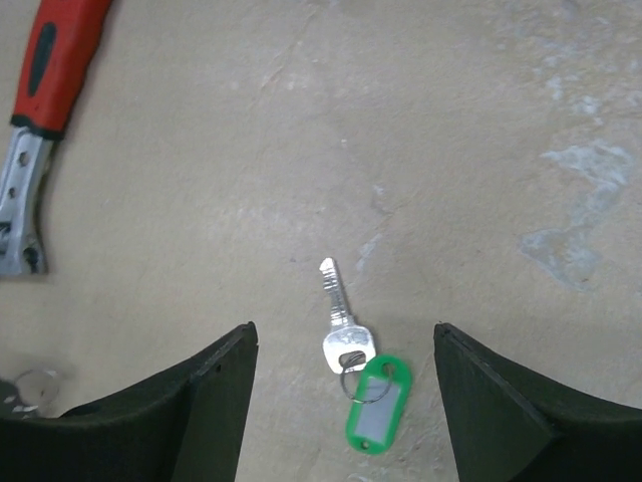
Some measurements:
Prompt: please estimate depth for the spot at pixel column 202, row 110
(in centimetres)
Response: Looks like 22.8 cm.

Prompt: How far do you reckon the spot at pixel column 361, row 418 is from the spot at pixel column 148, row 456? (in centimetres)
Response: Around 14.7 cm.

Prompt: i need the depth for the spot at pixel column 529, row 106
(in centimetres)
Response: Around 17.4 cm.

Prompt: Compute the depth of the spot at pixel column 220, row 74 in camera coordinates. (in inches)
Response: I'd say 8.8 in.

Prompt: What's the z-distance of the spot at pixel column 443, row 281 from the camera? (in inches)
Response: Maybe 7.3 in.

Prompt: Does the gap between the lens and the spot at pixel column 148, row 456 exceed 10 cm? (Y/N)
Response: N

